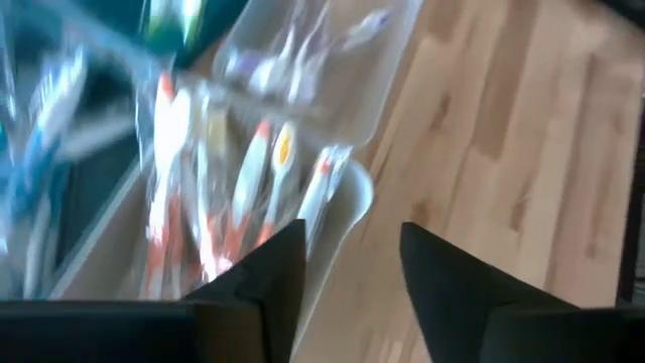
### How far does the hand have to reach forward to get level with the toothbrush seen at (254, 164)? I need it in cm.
9.6 cm

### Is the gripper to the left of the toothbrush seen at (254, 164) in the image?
no

